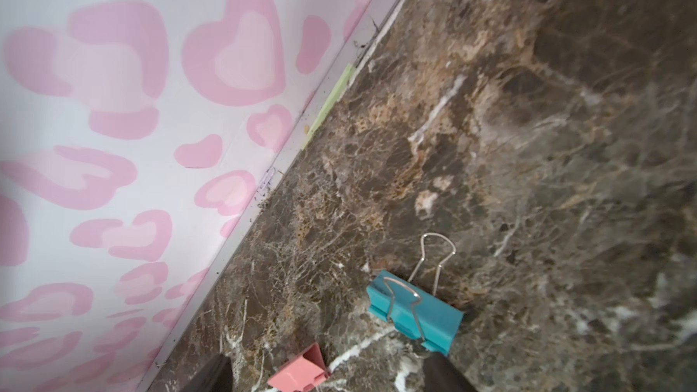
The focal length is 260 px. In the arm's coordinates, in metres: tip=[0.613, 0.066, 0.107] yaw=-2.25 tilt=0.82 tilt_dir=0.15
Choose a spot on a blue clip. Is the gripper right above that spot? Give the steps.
Blue clip: at (420, 315)
Spot straight below the gripper: (401, 320)
Offset right in the picture ~ 0.012 m
Offset up in the picture ~ 0.004 m
Picture right, in the arm's axes = (cos(yaw), sin(yaw)) = (cos(-2.25), sin(-2.25)) = (-0.628, -0.778)
Picture up, in the arm's axes = (-sin(yaw), cos(yaw)) = (0.778, -0.628)
Move = offset right * picture right + offset up * picture up = 0.012 * (-0.628, -0.778) + 0.004 * (0.778, -0.628) = (-0.004, -0.012) m
Goal = tip + move = (0.613, 0.066) + (-0.004, -0.012) = (0.609, 0.054) m
Distance to move = sqrt((-0.004)**2 + (-0.012)**2) = 0.013 m
Lined up (within 0.02 m)? 0.013 < 0.02, so yes
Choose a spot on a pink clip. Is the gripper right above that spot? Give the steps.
Pink clip: at (304, 372)
Spot straight below the gripper: (401, 320)
Offset right in the picture ~ -0.078 m
Offset up in the picture ~ -0.053 m
Picture right, in the arm's axes = (cos(yaw), sin(yaw)) = (cos(-2.25), sin(-2.25)) = (-0.628, -0.778)
Picture up, in the arm's axes = (-sin(yaw), cos(yaw)) = (0.778, -0.628)
Move = offset right * picture right + offset up * picture up = -0.078 * (-0.628, -0.778) + (-0.053) * (0.778, -0.628) = (0.008, 0.094) m
Goal = tip + move = (0.613, 0.066) + (0.008, 0.094) = (0.621, 0.160) m
Distance to move = sqrt(0.008**2 + 0.094**2) = 0.094 m
Lined up (within 0.02 m)? 0.094 >= 0.02, so no
